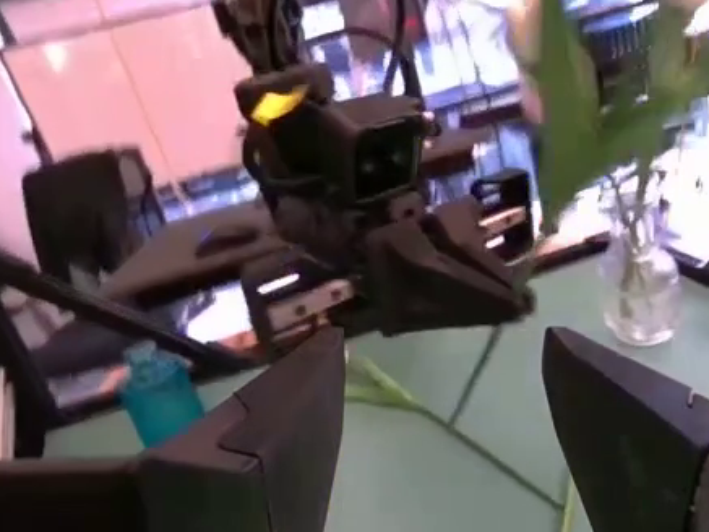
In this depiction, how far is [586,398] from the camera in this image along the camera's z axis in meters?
0.083

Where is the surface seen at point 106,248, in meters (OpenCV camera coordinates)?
(-0.918, -0.064, 2.055)

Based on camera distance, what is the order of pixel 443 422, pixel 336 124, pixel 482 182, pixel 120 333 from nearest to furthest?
pixel 336 124 < pixel 482 182 < pixel 443 422 < pixel 120 333

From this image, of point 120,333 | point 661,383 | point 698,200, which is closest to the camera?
point 661,383

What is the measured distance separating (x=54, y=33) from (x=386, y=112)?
121.69 inches

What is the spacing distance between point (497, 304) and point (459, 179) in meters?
0.796

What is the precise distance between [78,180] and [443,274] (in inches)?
83.38

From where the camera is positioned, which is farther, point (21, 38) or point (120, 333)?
point (21, 38)

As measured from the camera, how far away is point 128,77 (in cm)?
270.7

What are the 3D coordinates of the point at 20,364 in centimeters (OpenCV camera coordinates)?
(-34.5, 10.2, 58.2)

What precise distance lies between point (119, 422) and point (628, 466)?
2.065ft

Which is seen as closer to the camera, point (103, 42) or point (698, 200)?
point (103, 42)

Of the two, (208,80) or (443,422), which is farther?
(208,80)

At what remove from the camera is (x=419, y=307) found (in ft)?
0.848

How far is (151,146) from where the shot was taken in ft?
9.204

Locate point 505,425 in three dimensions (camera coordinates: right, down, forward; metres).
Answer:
(0.121, 0.128, 0.412)

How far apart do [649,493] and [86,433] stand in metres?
0.646

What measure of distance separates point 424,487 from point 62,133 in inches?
114.92

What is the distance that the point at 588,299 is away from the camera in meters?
0.552

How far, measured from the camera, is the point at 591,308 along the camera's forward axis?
21.00 inches

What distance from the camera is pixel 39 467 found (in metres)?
0.037

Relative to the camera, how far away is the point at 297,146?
31.3 centimetres

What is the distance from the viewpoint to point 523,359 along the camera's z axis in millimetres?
490
